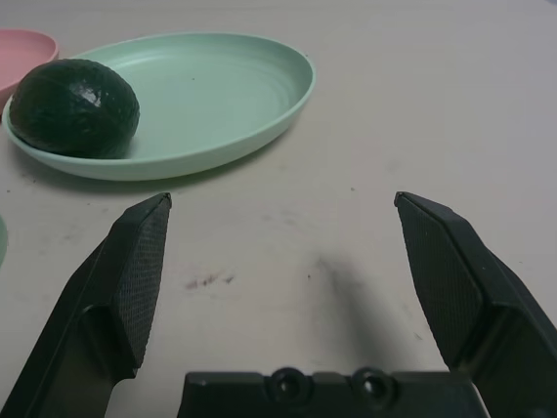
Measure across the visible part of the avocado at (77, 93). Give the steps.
Physical size ≈ 4.8 cm
Edges: (67, 155), (83, 59)
Size in the image = √((83 - 67)² + (155 - 59)²) = 97 px
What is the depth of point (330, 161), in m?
0.20
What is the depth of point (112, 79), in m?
0.19
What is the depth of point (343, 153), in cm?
20.9
